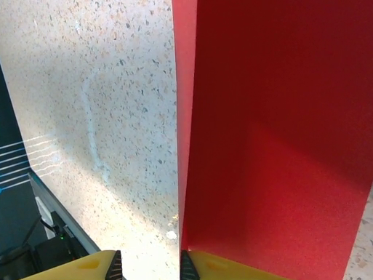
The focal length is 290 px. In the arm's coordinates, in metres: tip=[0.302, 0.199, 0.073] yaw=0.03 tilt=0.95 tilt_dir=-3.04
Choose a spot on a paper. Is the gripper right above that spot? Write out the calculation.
Paper: at (269, 126)
Spot straight below the gripper: (270, 192)
Error right in the image ≈ -0.007 m
Error up in the image ≈ 0.029 m
Image right, in the arm's axes = (cos(yaw), sin(yaw)) = (cos(0.03), sin(0.03)) = (1.000, 0.030)
Image up, in the arm's axes = (-sin(yaw), cos(yaw)) = (-0.030, 1.000)
Move = error right × image right + error up × image up = -0.007 × (1.000, 0.030) + 0.029 × (-0.030, 1.000) = (-0.008, 0.029) m
Goal = tip + move = (0.302, 0.199) + (-0.008, 0.029) = (0.294, 0.228) m
Length of the move = √((-0.008)² + 0.029²) = 0.030 m
Lined up (within 0.02 m)? 0.030 ≥ 0.02, so no
